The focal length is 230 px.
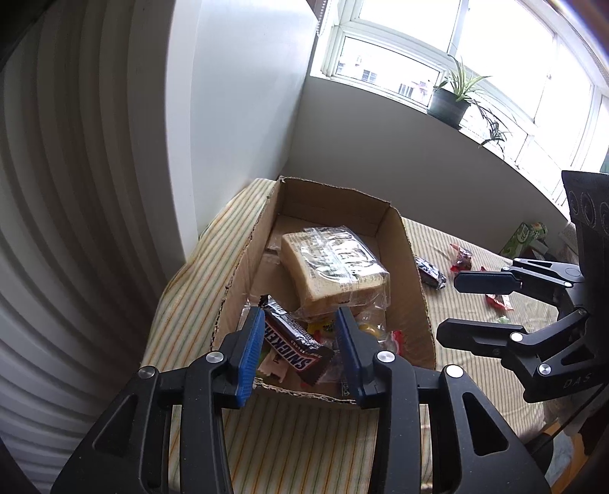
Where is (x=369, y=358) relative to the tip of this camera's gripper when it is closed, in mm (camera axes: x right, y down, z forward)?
(26, 5, -53)

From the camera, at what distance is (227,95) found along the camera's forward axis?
211mm

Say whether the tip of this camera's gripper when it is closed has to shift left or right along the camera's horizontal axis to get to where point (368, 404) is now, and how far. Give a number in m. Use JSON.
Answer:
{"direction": "right", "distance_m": 0.023}

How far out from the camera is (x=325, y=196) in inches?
12.63

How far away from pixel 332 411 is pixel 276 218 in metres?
0.249

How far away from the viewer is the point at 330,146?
749mm

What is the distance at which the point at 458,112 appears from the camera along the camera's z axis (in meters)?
0.561

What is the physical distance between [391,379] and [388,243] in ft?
0.853

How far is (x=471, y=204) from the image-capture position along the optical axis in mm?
767

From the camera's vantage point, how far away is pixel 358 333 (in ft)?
0.308

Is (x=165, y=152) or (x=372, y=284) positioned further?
(x=372, y=284)

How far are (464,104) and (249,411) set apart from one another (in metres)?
0.957

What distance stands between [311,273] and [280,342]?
0.223 feet

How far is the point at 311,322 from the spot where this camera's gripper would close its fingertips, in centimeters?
7.9

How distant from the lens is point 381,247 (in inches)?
12.54

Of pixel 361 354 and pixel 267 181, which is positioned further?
pixel 267 181

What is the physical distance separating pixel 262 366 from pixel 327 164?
755 mm

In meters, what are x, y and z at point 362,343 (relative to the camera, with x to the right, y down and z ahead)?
(0.025, 0.037, 0.087)

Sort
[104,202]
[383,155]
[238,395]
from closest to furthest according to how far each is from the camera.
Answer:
[238,395] → [104,202] → [383,155]

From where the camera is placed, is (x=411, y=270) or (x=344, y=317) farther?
(x=411, y=270)

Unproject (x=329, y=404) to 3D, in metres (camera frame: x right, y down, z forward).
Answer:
(0.020, 0.105, 0.137)

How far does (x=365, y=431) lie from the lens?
0.156 meters

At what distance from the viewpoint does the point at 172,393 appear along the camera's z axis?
0.061 m

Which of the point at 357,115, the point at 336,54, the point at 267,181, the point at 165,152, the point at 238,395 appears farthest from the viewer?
the point at 336,54

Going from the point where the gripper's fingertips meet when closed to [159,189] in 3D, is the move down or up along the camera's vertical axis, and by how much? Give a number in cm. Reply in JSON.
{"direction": "up", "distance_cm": 8.8}

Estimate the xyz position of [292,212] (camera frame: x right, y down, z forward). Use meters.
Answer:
(-0.011, -0.059, 0.338)

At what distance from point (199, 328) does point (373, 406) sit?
18.2cm
